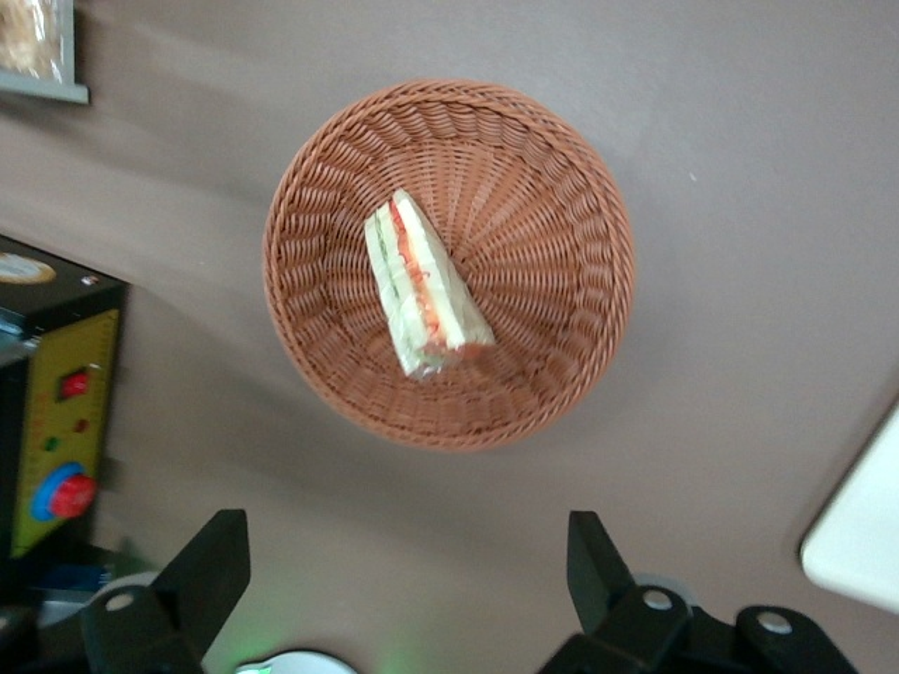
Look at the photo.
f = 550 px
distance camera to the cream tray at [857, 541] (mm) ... 509
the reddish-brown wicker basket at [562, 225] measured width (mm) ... 289
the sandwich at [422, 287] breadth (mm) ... 64
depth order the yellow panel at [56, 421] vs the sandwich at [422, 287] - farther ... yellow panel
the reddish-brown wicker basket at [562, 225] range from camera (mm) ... 444
